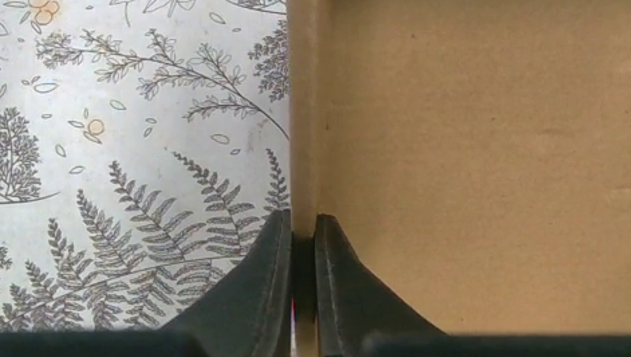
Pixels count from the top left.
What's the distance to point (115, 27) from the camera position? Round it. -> 27cm.
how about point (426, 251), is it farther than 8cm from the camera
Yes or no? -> Yes.
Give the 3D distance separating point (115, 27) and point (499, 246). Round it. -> 21cm.
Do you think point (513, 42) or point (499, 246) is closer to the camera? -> Point (513, 42).
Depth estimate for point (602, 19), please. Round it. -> 14cm.
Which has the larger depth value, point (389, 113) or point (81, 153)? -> Point (81, 153).
